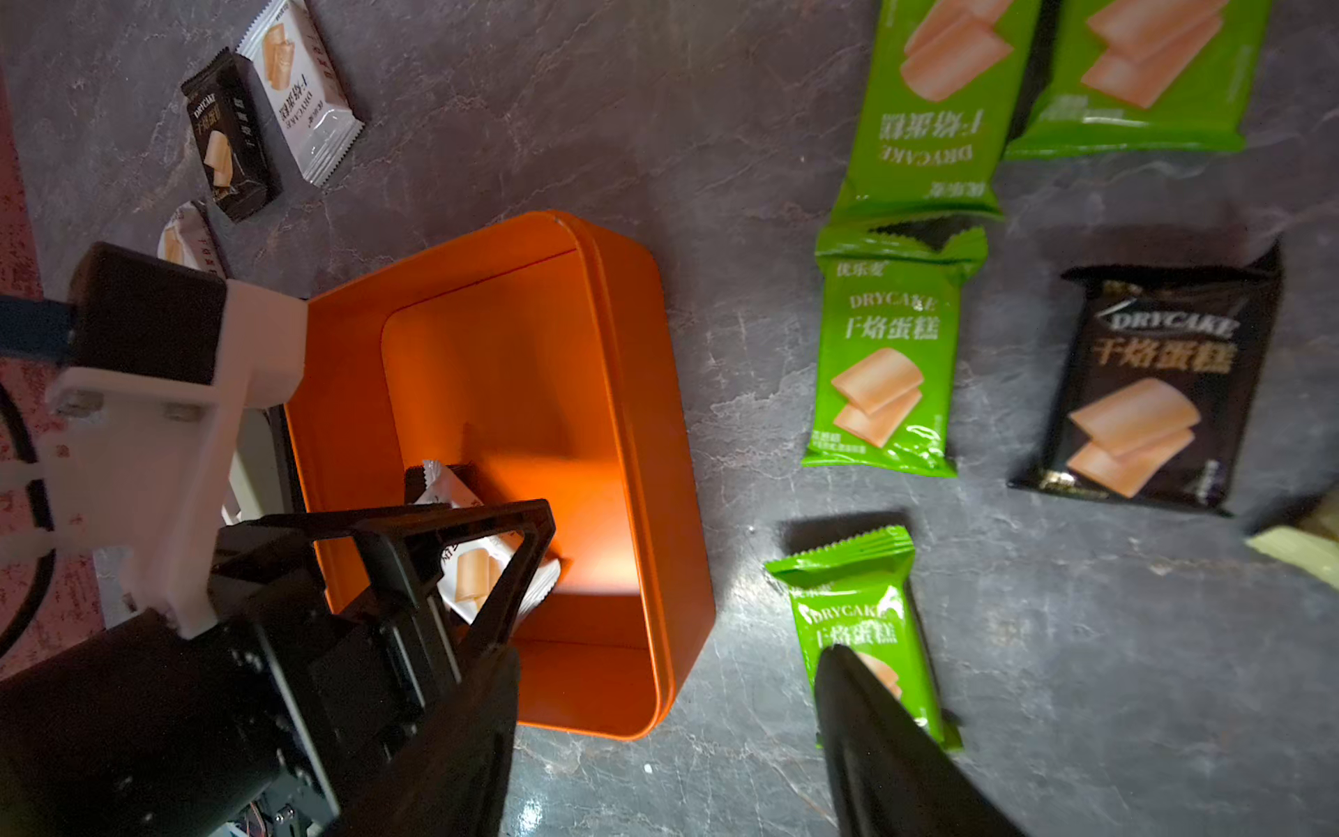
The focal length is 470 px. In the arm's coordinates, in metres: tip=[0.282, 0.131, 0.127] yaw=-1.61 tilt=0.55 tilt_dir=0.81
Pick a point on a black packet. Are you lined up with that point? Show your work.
Black packet: pixel (1174, 326)
Spot straight below the gripper: (778, 506)
Gap right in the picture ≈ 0.110 m
Gap up in the picture ≈ 0.067 m
Picture right, in the arm's axes = (cos(yaw), sin(yaw)) = (cos(-1.61), sin(-1.61)) = (-0.039, -0.999)
Picture up, in the arm's axes = (-sin(yaw), cos(yaw)) = (0.999, -0.039)
Move = gap right * picture right + gap up * picture up = 0.110 * (-0.039, -0.999) + 0.067 * (0.999, -0.039) = (0.063, -0.113) m
New position = tip + move = (0.282, 0.131) + (0.063, -0.113) = (0.345, 0.018) m
Distance to move = sqrt(0.063^2 + (-0.113)^2) = 0.129 m
Lined up (within 0.02 m)? 0.129 >= 0.02, so no
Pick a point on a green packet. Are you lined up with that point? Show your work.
Green packet: pixel (844, 579)
Spot straight below the gripper: (778, 506)
Gap right in the picture ≈ 0.028 m
Gap up in the picture ≈ -0.020 m
Picture right, in the arm's axes = (cos(yaw), sin(yaw)) = (cos(-1.61), sin(-1.61)) = (-0.039, -0.999)
Picture up, in the arm's axes = (-sin(yaw), cos(yaw)) = (0.999, -0.039)
Move = gap right * picture right + gap up * picture up = 0.028 * (-0.039, -0.999) + (-0.020) * (0.999, -0.039) = (-0.021, -0.027) m
New position = tip + move = (0.282, 0.131) + (-0.021, -0.027) = (0.261, 0.104) m
Distance to move = sqrt((-0.021)^2 + (-0.027)^2) = 0.034 m
Lined up (within 0.02 m)? 0.034 >= 0.02, so no
